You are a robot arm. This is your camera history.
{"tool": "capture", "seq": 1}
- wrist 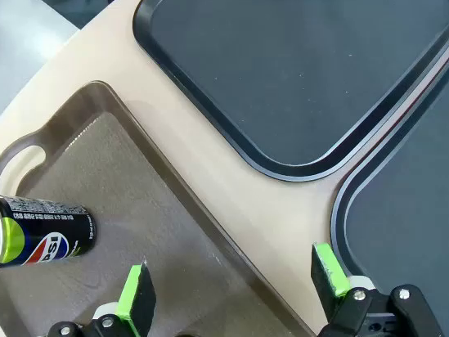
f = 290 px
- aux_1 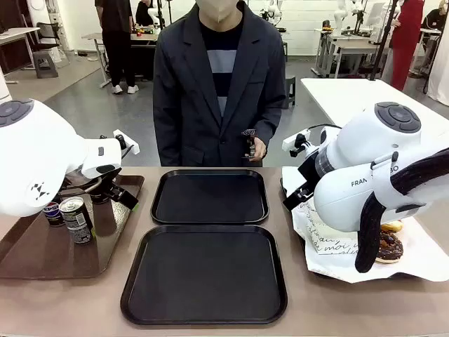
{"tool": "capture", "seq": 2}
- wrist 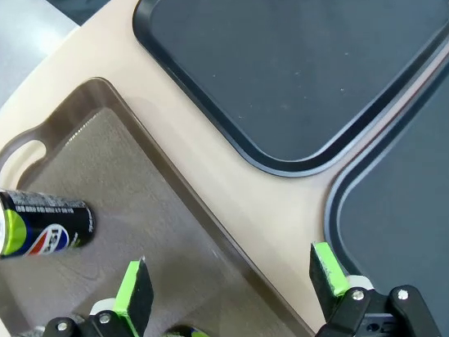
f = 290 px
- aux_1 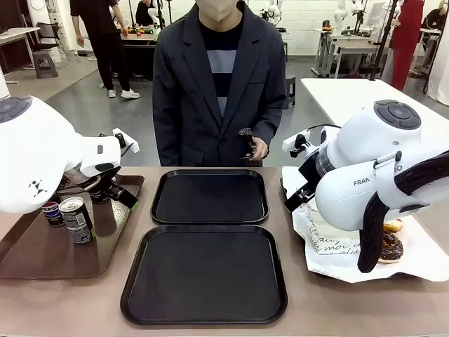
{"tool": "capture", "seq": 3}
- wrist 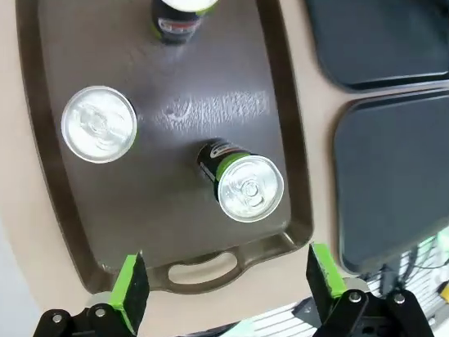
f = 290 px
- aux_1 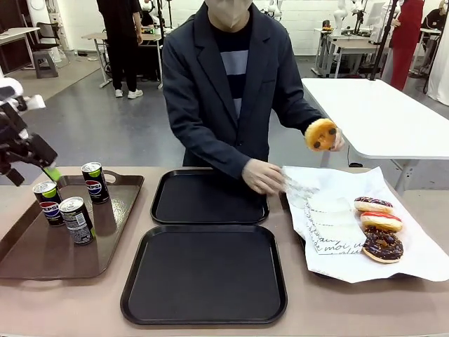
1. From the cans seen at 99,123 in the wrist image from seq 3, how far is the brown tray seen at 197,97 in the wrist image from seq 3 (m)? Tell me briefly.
Somewhere around 0.145m.
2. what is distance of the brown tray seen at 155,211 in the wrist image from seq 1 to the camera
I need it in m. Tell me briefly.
Maybe 0.249m.
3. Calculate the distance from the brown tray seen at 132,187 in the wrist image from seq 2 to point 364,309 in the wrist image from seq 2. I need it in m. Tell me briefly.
Roughly 0.223m.
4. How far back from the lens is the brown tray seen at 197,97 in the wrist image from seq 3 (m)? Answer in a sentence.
That's 0.312m.
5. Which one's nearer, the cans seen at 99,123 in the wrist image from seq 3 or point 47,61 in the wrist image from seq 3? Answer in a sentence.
That would be the cans seen at 99,123 in the wrist image from seq 3.
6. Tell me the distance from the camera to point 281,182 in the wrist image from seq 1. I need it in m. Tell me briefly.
Looks like 0.243m.
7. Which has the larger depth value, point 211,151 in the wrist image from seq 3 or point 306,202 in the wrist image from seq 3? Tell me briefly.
Point 306,202 in the wrist image from seq 3.
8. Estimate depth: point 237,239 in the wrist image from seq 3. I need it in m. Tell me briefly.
Close to 0.359m.
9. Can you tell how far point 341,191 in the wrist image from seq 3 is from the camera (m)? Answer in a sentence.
The camera is 0.381m from point 341,191 in the wrist image from seq 3.
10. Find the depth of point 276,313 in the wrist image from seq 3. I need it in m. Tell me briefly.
About 0.583m from the camera.
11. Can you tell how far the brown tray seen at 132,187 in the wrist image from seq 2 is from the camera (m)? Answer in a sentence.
It's about 0.260m away.
